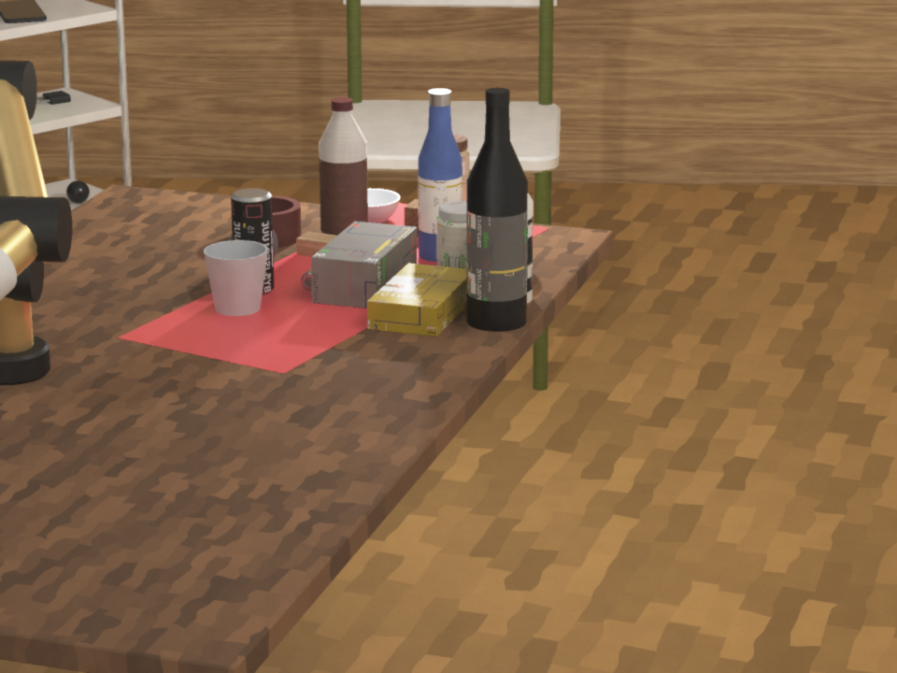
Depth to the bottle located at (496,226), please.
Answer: Approximately 9.9 feet
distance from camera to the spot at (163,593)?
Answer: Approximately 7.7 feet
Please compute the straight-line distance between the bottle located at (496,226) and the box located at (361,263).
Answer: Approximately 0.7 feet
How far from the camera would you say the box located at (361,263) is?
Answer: Approximately 10.2 feet
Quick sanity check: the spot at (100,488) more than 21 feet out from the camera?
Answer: No
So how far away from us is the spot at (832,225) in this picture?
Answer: Approximately 18.4 feet
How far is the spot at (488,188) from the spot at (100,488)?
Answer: Approximately 2.2 feet
